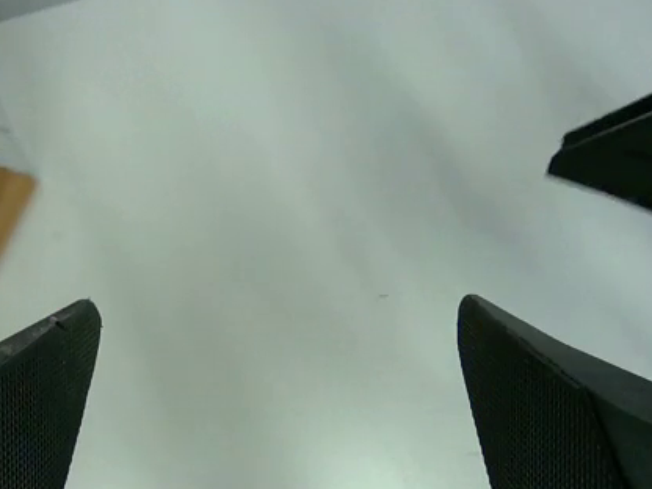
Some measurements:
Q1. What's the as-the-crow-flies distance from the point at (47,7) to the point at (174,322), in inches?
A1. 12.3

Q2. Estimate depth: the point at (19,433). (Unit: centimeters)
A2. 10.1

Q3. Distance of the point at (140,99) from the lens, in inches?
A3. 20.2

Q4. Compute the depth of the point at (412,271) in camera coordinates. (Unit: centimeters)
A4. 52.0

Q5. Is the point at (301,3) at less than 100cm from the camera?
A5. yes

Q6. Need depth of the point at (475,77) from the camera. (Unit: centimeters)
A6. 60.7

